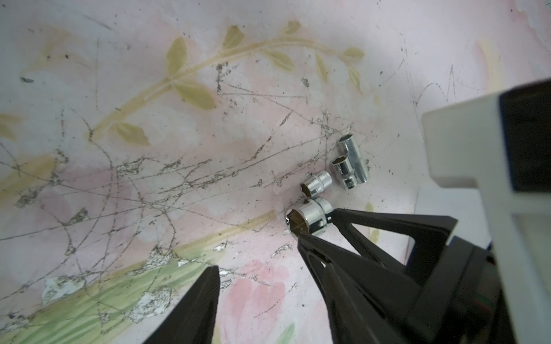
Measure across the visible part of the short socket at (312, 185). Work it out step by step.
Physical size ≈ 2.9 cm
Endpoints: (303, 193), (329, 174)
Apparent size = √((329 − 303)² + (193 − 174)²) = 32 px
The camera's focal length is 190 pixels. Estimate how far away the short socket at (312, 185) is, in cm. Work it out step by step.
Depth = focal length × physical size ÷ apparent size = 190 × 2.9 ÷ 32 = 17.2 cm
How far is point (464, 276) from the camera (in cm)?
8.9
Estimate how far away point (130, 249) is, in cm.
13.1
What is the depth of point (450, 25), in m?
0.272
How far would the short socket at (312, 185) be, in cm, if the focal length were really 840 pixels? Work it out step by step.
Depth = focal length × physical size ÷ apparent size = 840 × 2.9 ÷ 32 = 76.1 cm
